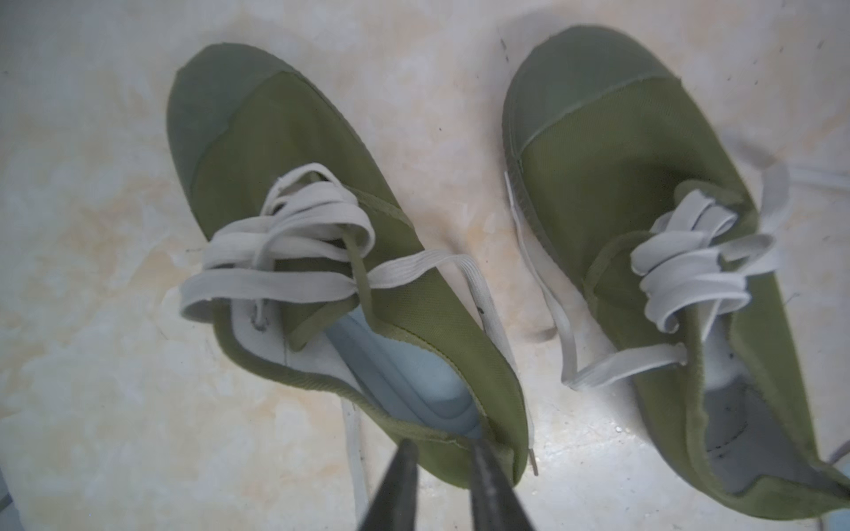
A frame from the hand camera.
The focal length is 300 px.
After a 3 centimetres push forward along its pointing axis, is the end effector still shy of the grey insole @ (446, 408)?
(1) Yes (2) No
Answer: (1) Yes
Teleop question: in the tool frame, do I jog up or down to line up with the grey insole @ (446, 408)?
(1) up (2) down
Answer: (2) down
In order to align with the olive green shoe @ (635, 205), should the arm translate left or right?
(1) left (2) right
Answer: (2) right
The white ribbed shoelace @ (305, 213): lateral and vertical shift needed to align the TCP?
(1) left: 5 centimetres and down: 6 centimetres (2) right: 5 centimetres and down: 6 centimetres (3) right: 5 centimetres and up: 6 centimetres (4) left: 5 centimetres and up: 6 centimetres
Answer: (4) left: 5 centimetres and up: 6 centimetres
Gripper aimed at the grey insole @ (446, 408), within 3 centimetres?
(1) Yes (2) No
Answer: (2) No
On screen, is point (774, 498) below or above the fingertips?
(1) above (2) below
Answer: (2) below
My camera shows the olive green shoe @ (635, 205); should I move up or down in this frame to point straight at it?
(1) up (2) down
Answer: (1) up
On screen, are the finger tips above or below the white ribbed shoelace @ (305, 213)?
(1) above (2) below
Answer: (2) below
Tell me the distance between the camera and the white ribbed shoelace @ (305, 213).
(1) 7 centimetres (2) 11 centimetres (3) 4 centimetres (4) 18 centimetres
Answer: (2) 11 centimetres
